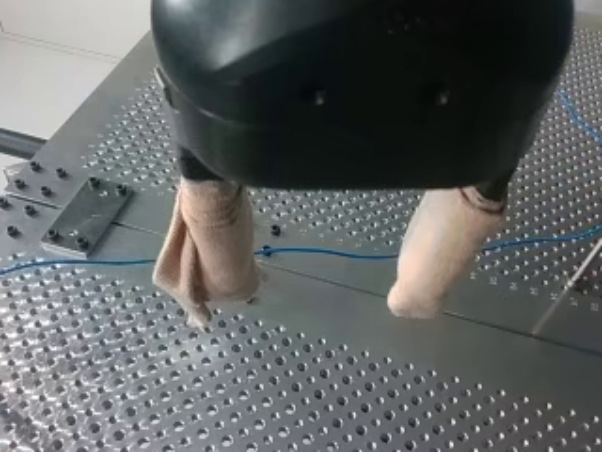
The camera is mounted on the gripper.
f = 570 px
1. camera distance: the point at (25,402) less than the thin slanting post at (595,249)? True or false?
True
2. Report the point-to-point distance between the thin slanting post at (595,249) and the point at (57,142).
~57.8 cm
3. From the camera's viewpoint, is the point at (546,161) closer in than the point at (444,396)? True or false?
False
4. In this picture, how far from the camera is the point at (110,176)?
Looks like 62.3 cm.
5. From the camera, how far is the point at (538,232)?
Around 62.7 cm.
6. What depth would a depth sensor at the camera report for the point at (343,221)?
The point at (343,221) sits about 61.2 cm away.
